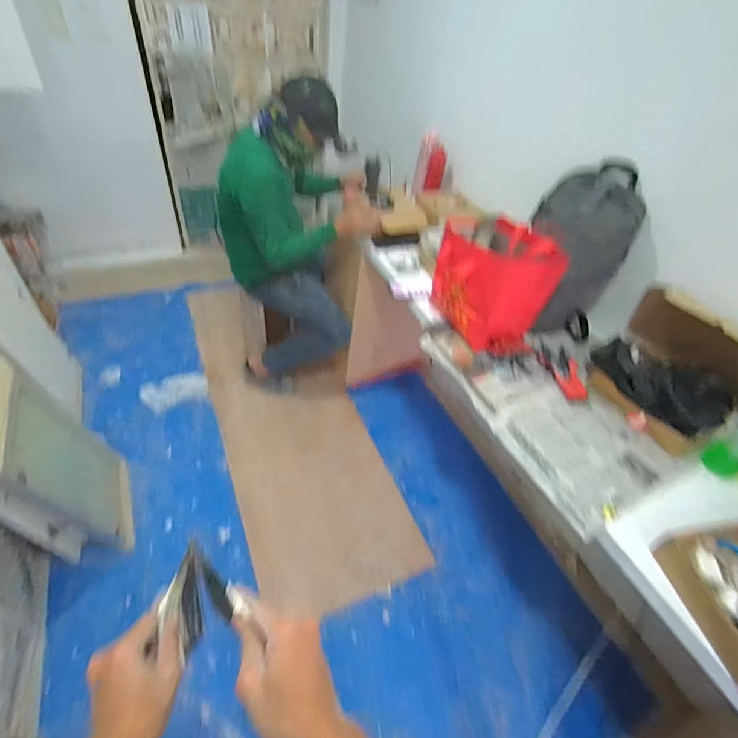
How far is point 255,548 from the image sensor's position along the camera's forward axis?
150.9 centimetres

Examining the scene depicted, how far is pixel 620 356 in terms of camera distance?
3.630 feet

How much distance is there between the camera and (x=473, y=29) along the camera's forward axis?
1.931 metres

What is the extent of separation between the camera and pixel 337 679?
127.9cm

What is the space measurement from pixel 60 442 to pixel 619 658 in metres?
2.019

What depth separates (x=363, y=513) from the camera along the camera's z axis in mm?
1636

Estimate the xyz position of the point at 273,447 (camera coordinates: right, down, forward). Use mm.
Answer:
(-436, 357, 1899)

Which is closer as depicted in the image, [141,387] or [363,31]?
[141,387]

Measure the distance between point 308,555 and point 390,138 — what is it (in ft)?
7.681

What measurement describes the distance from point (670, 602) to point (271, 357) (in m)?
1.666

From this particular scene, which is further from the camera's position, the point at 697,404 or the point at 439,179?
the point at 439,179

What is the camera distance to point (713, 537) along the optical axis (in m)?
0.827

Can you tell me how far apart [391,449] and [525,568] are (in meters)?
0.697

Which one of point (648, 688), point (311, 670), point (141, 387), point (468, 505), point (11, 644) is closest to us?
point (311, 670)

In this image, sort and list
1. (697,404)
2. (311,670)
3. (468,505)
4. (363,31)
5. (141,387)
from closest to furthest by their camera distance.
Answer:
(311,670) → (697,404) → (468,505) → (141,387) → (363,31)

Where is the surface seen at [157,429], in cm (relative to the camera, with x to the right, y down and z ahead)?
(-94.7, 26.9, 186.3)

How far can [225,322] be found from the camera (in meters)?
2.206

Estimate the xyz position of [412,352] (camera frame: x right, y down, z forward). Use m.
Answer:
(0.214, -0.078, 2.034)

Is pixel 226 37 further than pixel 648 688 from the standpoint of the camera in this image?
Yes

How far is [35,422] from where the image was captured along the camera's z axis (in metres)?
1.332

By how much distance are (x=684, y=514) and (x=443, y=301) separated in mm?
738

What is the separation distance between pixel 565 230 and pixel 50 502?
5.830 feet

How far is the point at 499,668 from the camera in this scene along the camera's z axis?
1.354 meters
